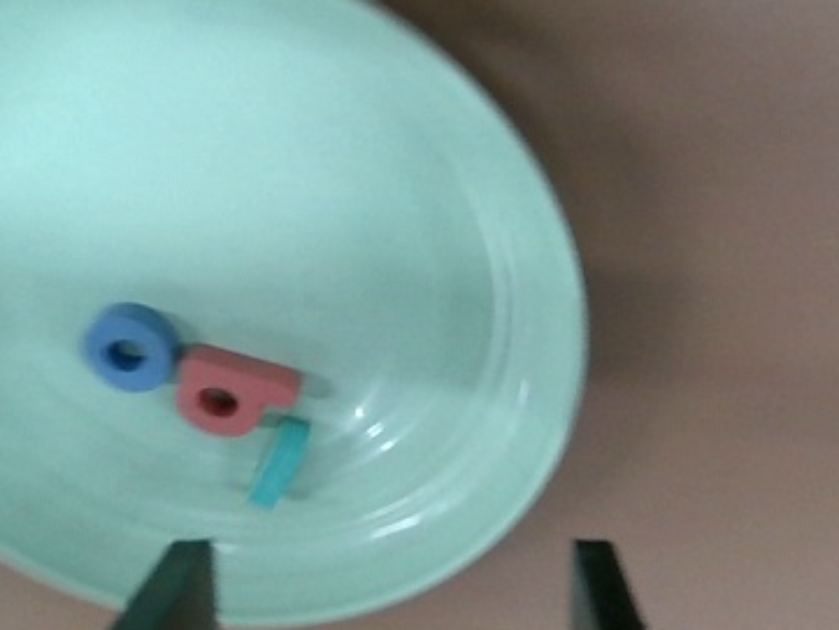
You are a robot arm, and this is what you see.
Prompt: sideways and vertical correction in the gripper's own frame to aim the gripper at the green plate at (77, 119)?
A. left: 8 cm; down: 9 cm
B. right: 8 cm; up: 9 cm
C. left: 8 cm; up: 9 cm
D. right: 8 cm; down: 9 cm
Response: C

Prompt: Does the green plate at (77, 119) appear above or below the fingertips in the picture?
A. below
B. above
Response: B

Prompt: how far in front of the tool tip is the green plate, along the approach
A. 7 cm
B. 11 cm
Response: A

